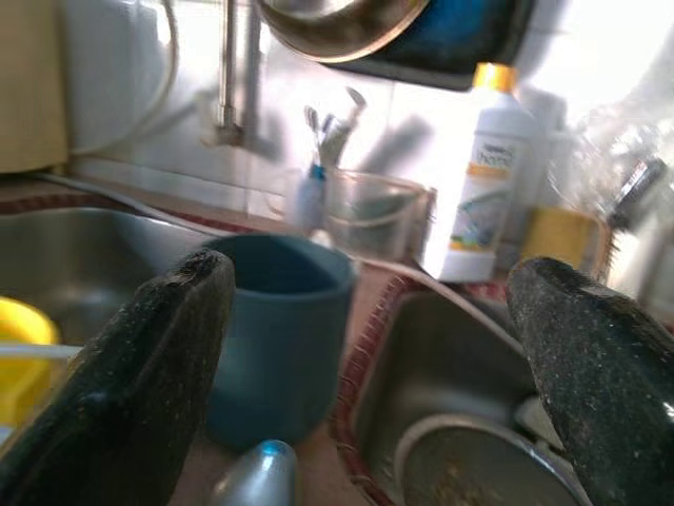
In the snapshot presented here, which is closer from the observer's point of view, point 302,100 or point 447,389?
point 447,389

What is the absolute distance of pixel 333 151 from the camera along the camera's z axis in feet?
1.66

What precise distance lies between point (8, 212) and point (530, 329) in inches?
24.60

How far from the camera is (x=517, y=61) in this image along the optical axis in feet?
1.58

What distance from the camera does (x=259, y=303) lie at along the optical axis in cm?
17.3

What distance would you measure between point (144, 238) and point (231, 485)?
477 millimetres

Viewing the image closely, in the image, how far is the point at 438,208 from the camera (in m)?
0.46

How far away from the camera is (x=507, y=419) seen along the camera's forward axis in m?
0.48

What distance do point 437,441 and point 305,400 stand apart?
0.25m

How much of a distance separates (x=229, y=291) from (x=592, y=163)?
44.0cm

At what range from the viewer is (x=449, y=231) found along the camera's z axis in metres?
0.45

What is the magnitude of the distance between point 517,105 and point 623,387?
417 mm

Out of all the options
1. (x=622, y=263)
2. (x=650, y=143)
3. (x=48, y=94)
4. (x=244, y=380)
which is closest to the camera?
(x=244, y=380)

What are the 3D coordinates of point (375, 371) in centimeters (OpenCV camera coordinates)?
(3.0, 9.9, 33.5)

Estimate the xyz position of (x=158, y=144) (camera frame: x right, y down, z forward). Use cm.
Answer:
(-27.1, -15.2, 64.0)

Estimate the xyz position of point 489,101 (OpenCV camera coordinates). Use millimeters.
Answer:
(151, -143, 422)

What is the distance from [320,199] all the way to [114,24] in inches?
16.01

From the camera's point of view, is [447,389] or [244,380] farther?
[447,389]

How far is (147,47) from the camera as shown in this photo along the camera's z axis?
23.69 inches

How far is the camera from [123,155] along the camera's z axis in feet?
2.17

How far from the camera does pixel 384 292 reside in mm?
429

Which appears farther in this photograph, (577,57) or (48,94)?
(48,94)

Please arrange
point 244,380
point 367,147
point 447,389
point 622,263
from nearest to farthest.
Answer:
1. point 244,380
2. point 622,263
3. point 447,389
4. point 367,147
